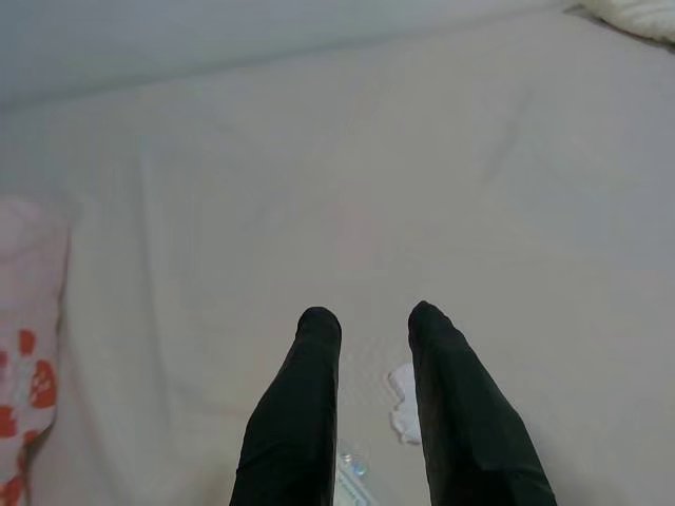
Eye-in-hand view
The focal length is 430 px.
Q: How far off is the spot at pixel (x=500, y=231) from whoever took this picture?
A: Depth: 46.9cm.
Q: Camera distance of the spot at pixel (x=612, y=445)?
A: That's 33.0cm.
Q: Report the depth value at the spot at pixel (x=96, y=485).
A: Maybe 35.1cm.
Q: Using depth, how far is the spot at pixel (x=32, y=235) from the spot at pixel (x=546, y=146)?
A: I get 62.1cm.
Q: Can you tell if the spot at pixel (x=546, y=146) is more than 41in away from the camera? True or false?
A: false
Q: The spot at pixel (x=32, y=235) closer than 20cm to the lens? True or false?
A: false
